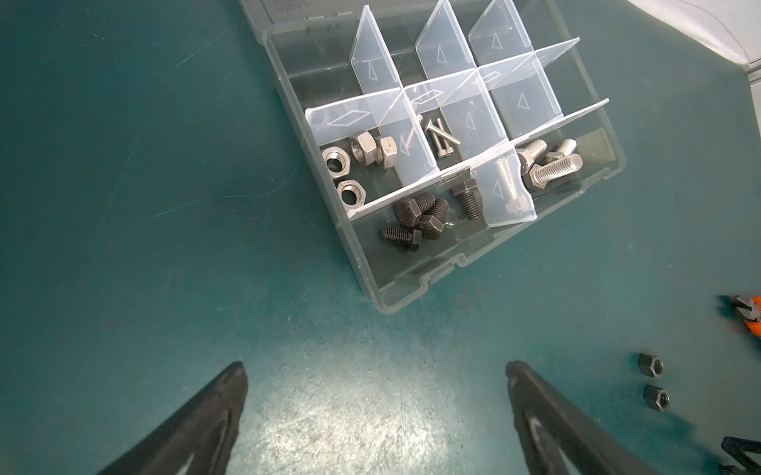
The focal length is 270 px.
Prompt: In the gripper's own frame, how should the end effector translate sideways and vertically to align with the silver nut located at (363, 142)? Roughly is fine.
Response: 1 cm to the left, 5 cm up

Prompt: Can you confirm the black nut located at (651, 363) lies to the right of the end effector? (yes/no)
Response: Yes

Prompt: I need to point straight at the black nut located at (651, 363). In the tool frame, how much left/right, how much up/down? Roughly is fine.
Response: 30 cm to the right, 16 cm down

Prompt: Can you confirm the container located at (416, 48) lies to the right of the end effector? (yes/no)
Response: Yes

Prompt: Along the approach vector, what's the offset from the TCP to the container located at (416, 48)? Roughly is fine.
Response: 25 cm

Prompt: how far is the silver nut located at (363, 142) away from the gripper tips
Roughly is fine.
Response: 16 cm

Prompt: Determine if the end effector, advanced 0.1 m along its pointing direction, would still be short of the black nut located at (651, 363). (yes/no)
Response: Yes

